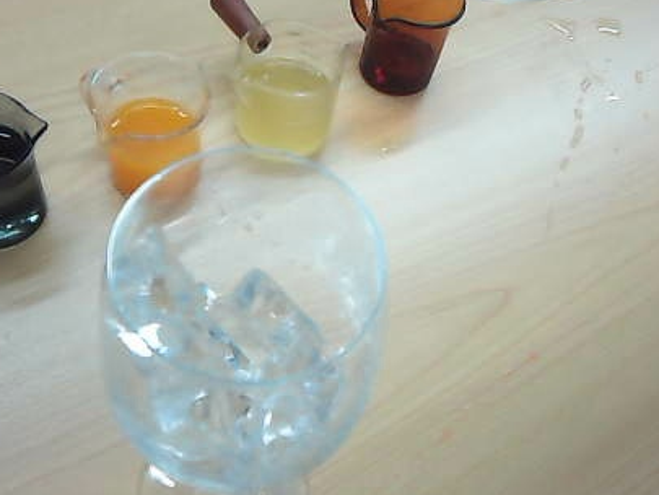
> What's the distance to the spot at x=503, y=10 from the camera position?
54.8 cm
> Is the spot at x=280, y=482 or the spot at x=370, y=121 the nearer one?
the spot at x=280, y=482
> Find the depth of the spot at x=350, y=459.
35.2 cm
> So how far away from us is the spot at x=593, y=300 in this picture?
42.3 cm
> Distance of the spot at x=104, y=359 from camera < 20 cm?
no
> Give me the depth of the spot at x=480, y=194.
45.1 cm
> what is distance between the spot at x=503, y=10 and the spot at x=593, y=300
24.2 cm
